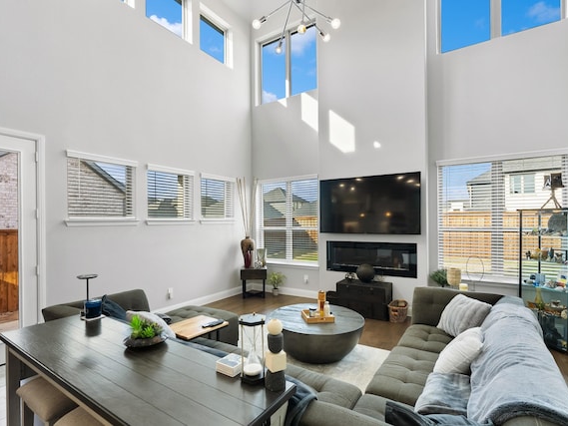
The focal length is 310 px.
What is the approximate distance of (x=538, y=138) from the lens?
4252 mm

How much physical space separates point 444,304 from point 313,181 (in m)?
3.48

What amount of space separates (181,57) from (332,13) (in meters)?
2.80

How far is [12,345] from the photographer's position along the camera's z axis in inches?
65.9

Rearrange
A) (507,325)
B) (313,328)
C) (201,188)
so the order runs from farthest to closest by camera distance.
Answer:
(201,188), (313,328), (507,325)

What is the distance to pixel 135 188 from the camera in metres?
4.46

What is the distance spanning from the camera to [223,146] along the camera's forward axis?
599 cm

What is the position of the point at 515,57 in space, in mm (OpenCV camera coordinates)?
(3265, -2199, 4408)

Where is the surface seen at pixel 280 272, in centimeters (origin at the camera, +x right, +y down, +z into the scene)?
(-9, 123, 631)

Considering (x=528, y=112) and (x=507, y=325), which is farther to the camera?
(x=528, y=112)

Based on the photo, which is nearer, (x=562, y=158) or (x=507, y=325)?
(x=507, y=325)

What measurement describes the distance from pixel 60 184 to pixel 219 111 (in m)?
3.12

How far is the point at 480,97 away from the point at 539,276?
262 cm

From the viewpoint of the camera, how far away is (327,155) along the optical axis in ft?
18.1

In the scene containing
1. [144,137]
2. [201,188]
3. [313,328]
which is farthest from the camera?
[201,188]

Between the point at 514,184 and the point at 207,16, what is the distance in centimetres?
598

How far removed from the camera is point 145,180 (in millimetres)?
4592

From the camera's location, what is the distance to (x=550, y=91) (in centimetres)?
419

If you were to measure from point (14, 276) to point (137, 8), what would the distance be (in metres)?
3.99

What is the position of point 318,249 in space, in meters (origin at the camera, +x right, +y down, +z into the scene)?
(0.64, 0.68, 5.66)

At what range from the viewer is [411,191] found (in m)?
4.76

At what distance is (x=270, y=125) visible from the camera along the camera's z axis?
645 cm
